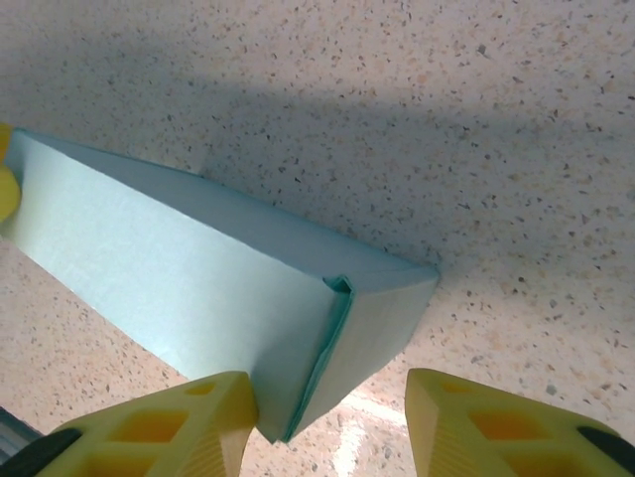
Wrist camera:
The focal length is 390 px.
**How far left or right should I steer the arm to line up with the box at (169, 258), in meters?**
0.043 m to the left

